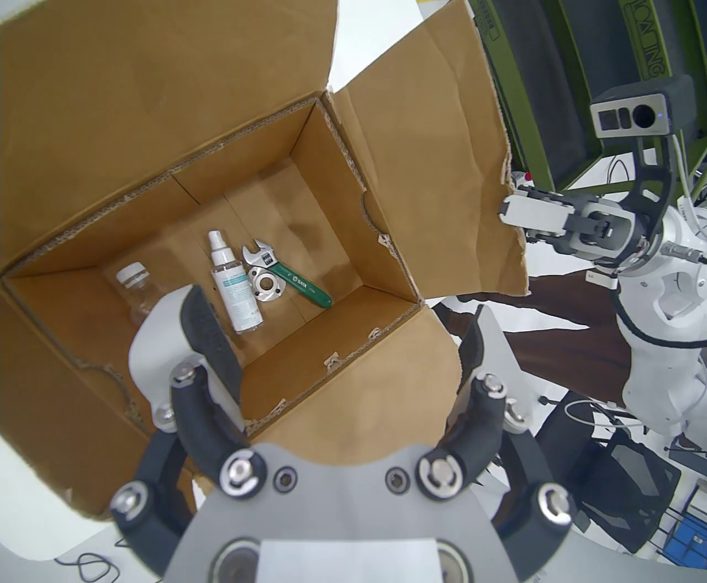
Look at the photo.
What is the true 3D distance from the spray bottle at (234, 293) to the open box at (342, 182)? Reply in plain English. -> About 19.2cm, straight-line.
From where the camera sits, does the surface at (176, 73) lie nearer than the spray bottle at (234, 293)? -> yes
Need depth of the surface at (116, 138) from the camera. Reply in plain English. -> It's about 14.1cm away.
